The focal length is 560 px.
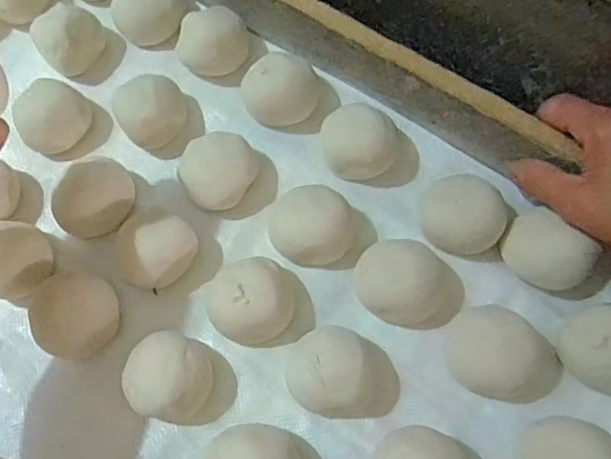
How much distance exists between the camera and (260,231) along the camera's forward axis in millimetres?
396

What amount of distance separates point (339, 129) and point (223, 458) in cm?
22.6

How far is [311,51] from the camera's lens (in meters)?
0.432

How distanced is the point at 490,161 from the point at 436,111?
0.170 feet

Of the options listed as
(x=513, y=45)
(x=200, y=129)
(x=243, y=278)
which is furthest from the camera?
(x=200, y=129)

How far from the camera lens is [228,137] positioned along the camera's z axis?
1.281 ft

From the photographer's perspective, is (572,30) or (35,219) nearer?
(572,30)

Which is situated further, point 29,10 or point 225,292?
point 29,10

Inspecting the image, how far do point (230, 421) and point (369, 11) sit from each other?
31.2 centimetres

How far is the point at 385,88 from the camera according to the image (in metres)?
0.418

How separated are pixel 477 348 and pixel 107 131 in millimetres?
305

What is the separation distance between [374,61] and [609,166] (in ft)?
0.532

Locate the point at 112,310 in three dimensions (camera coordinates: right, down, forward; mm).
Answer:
(-128, 53, 362)

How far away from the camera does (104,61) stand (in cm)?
44.3

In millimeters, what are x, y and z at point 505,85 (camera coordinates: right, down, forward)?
(142, -104, 414)

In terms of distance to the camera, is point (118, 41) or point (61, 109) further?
point (118, 41)

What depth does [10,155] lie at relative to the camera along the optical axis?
40.2 cm

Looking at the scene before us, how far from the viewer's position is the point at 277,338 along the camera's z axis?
14.72 inches

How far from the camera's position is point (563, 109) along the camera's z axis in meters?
0.357

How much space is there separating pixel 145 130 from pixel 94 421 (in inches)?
7.97

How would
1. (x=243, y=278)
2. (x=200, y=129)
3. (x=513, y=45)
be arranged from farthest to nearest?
1. (x=200, y=129)
2. (x=513, y=45)
3. (x=243, y=278)

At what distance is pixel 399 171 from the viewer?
0.414m

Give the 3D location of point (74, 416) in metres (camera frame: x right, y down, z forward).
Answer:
(-0.151, 0.122, 0.358)
